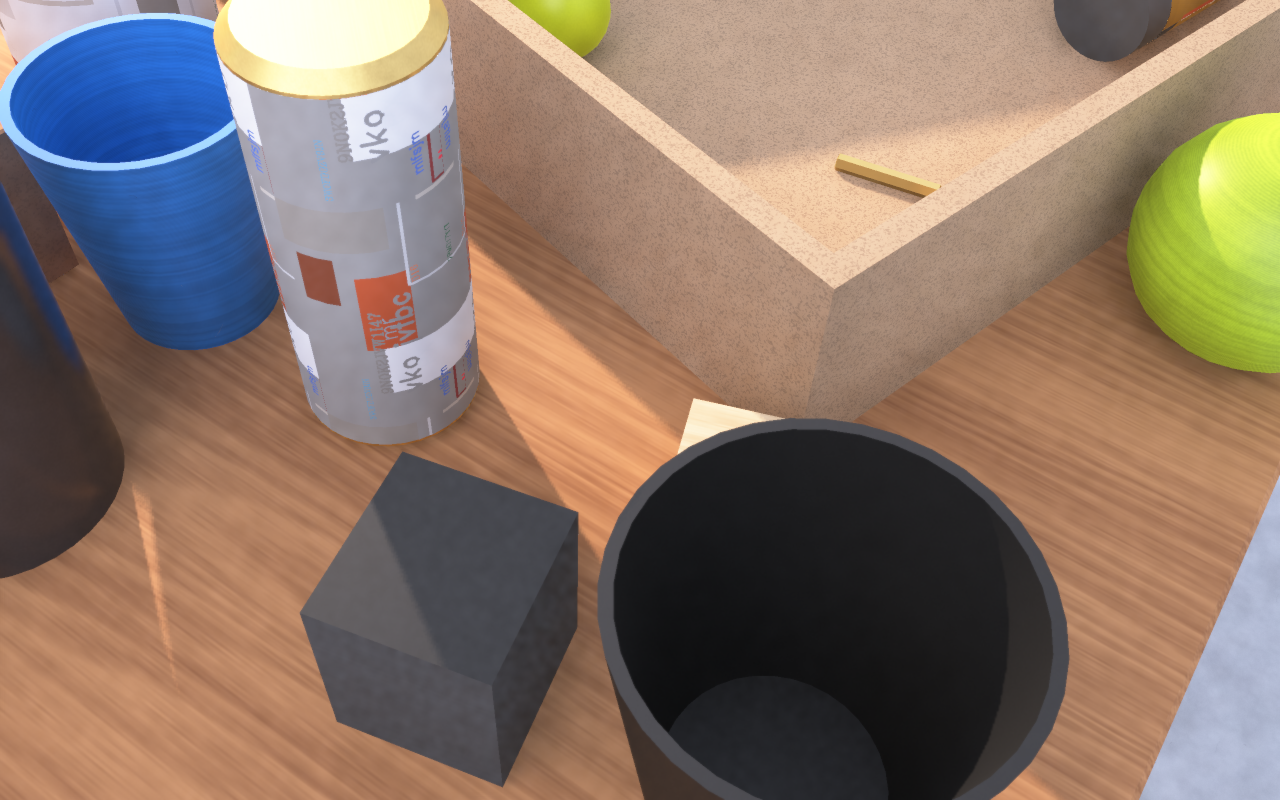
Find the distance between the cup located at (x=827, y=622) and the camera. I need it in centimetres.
30.3

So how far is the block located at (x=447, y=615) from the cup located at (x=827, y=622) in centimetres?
9.5

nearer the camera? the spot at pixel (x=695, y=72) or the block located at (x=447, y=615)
block located at (x=447, y=615)

